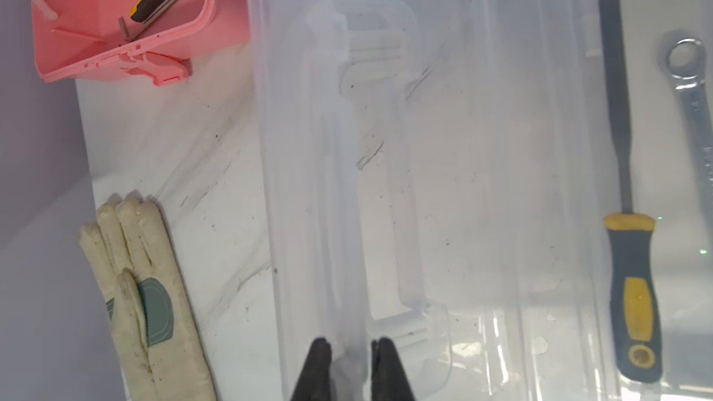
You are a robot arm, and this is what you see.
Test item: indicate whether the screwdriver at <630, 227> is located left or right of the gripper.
Right

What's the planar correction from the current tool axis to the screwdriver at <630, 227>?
161 millimeters right / 53 millimeters down

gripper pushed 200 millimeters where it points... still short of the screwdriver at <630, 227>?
No

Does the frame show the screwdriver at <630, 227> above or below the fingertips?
Above

